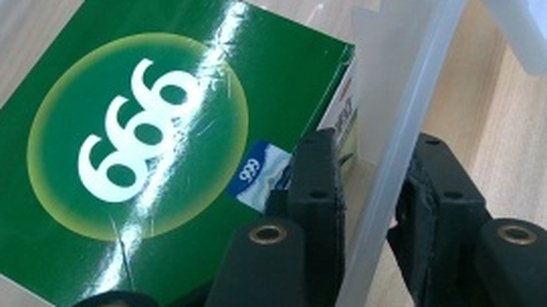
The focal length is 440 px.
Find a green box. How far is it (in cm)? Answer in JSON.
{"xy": [124, 164], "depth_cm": 10.0}
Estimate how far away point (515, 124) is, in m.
0.187
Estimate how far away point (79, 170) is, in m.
0.100
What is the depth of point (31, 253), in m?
0.095
